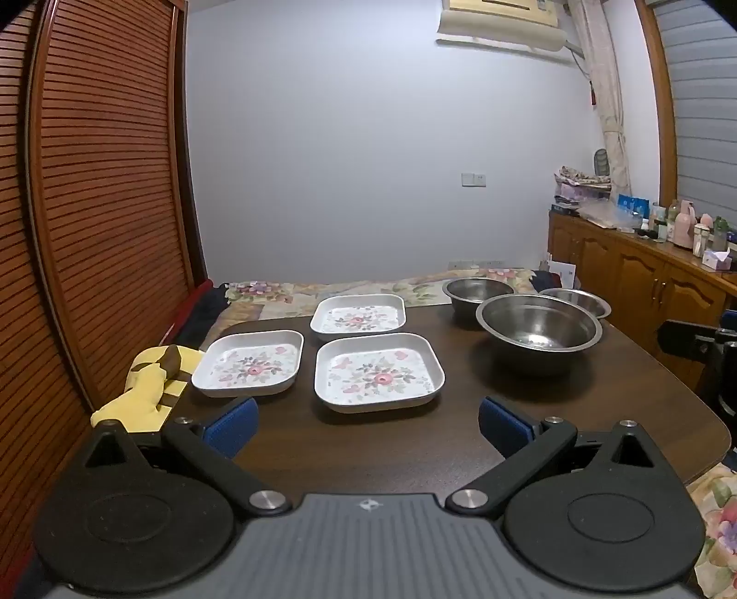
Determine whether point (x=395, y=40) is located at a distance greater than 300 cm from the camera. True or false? false
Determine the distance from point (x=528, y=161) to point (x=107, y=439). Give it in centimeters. Estimated: 242.9 cm.
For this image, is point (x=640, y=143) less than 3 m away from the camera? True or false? true
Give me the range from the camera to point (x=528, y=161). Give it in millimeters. Roughly 1937 mm from the viewpoint.
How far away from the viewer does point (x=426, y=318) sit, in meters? That's 0.560 m.
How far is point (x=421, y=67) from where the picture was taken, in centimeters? It's roughly 169.2 cm from the lens.
